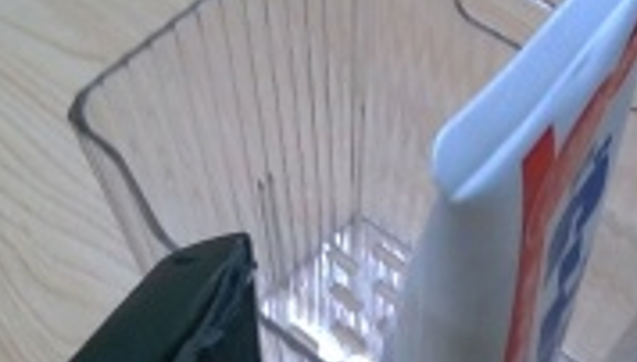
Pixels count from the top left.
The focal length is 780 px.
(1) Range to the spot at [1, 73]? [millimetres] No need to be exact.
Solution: 310
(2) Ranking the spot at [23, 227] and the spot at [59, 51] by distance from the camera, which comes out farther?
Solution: spot at [59, 51]
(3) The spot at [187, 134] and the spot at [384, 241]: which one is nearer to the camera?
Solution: spot at [187, 134]
